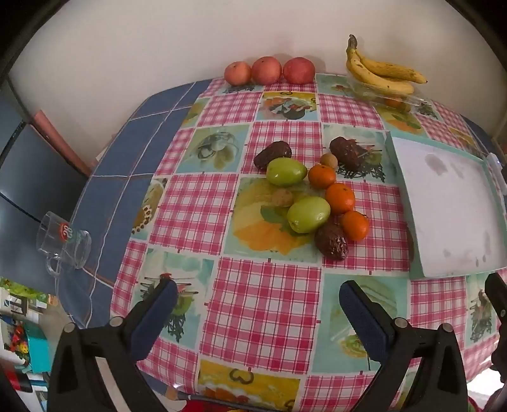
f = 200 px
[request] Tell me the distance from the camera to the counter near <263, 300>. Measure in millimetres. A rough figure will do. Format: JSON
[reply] {"result_mm": 206}
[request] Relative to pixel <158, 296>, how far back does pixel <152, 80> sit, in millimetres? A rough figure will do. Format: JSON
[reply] {"result_mm": 394}
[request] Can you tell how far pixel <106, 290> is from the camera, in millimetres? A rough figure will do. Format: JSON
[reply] {"result_mm": 243}
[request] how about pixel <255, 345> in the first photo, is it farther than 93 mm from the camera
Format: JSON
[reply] {"result": true}
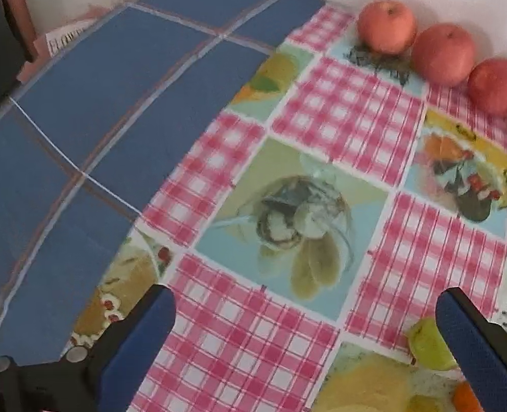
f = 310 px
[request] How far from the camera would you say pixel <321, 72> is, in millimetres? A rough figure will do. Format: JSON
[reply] {"result_mm": 302}
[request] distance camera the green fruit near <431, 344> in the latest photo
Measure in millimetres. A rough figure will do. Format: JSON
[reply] {"result_mm": 165}
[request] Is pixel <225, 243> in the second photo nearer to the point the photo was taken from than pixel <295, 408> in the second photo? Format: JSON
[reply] {"result": false}
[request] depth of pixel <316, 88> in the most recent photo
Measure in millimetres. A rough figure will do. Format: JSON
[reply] {"result_mm": 291}
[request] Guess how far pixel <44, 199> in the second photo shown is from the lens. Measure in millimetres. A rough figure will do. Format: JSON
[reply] {"result_mm": 249}
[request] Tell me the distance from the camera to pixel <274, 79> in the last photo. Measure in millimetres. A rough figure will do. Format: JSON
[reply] {"result_mm": 298}
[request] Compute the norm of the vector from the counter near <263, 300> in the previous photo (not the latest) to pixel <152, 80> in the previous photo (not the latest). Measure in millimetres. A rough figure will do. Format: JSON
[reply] {"result_mm": 747}
